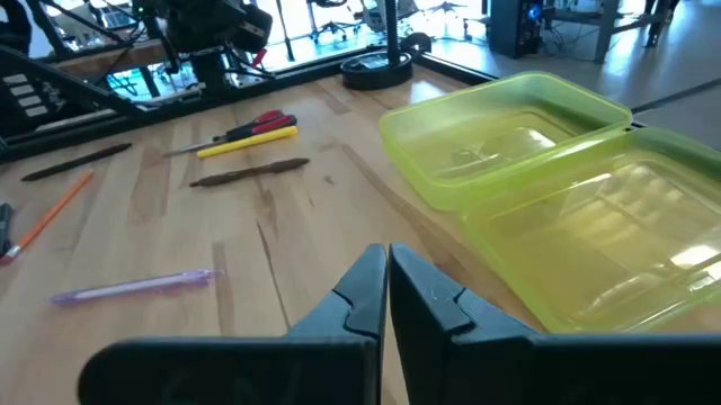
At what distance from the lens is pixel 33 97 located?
146.4 cm

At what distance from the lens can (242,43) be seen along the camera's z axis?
1.800 feet

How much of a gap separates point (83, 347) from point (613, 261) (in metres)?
0.37

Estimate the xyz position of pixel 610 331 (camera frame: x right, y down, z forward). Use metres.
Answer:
(0.144, 0.075, 0.208)

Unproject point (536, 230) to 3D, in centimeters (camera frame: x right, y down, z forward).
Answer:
(13.9, 2.3, 28.5)

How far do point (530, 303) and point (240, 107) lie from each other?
22.26 inches

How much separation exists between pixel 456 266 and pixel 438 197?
66mm

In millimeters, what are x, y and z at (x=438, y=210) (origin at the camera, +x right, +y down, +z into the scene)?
(71, 9, 322)

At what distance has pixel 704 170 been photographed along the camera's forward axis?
0.975ft

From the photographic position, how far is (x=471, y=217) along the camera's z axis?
30.7 cm

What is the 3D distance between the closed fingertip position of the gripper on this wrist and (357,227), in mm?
213

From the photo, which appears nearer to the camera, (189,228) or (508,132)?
(189,228)

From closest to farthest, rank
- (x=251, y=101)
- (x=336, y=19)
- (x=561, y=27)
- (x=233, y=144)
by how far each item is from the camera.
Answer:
(x=233, y=144) → (x=251, y=101) → (x=561, y=27) → (x=336, y=19)

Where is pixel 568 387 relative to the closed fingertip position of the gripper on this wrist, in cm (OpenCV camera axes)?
(1.0, 0.0, -7.4)

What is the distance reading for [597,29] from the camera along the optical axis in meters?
3.13

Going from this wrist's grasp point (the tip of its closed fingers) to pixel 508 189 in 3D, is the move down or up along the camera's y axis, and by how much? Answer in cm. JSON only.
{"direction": "up", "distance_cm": 2.8}

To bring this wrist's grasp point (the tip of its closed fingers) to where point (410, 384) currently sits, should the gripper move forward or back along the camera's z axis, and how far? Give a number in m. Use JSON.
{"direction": "back", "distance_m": 0.026}

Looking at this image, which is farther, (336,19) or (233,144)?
(336,19)

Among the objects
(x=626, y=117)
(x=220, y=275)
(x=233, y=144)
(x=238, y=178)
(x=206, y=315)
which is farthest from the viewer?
(x=233, y=144)

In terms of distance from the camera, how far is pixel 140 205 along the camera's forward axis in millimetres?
411

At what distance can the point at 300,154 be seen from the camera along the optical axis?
1.495 ft

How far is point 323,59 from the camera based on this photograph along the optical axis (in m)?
0.76

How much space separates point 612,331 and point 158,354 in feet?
0.81

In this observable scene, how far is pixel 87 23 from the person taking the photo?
1.47 meters

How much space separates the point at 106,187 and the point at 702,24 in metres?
4.58

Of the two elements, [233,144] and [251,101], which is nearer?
[233,144]

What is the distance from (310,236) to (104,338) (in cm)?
16.7
